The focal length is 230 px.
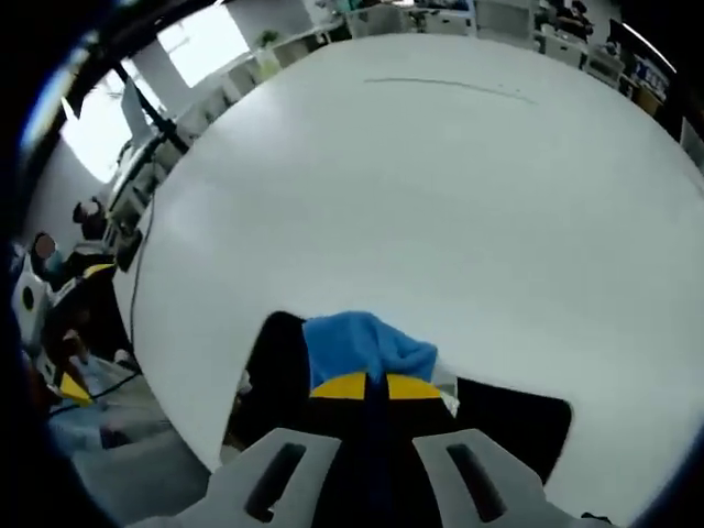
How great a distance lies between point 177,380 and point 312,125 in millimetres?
363

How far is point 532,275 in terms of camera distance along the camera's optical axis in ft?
0.444

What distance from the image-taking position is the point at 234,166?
290 mm

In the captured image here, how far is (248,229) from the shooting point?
0.713 feet

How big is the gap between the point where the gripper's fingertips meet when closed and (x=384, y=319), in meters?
0.031

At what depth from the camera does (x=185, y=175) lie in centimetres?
36.7

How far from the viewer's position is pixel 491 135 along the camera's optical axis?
0.201 m

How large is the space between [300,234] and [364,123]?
0.563ft

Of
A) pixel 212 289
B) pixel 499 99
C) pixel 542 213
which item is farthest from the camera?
pixel 499 99

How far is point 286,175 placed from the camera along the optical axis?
0.782 feet

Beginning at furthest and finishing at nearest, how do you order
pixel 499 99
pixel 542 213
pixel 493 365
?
pixel 499 99 > pixel 542 213 > pixel 493 365

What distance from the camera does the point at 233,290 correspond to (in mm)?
190

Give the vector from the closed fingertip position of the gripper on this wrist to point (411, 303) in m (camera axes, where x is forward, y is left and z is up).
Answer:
(0.022, -0.021, 0.033)

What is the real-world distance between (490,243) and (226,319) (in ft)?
0.747

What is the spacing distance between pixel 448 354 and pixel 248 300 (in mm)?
162

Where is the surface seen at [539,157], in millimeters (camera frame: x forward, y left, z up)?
(175, -192, 120)

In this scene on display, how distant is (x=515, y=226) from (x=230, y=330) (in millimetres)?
253

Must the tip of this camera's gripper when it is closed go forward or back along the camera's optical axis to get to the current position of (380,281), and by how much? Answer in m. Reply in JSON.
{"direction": "forward", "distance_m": 0.034}

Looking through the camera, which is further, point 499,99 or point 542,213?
point 499,99

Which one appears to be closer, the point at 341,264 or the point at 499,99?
the point at 341,264

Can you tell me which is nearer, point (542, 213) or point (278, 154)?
point (542, 213)

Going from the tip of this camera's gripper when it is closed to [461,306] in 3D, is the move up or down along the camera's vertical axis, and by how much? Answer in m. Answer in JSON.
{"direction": "up", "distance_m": 0.031}

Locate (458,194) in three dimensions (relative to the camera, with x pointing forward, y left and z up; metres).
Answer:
(0.177, -0.081, 0.063)

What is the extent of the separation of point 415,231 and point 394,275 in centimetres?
3.9

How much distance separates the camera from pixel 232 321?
0.579 ft

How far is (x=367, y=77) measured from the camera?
0.332 metres

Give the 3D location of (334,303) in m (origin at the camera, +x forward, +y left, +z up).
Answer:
(0.162, 0.019, -0.024)
